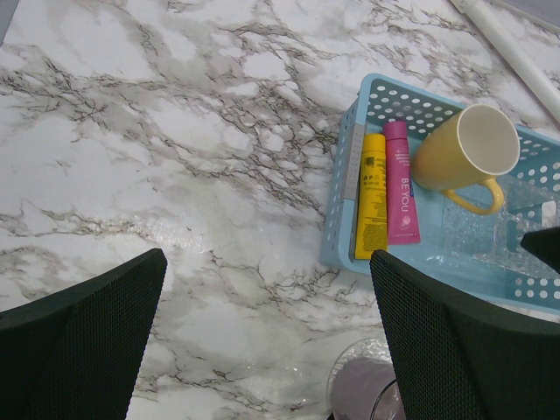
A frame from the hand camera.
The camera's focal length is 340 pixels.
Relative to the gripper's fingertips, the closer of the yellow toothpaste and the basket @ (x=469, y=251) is the yellow toothpaste.
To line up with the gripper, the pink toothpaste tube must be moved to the left in this image.
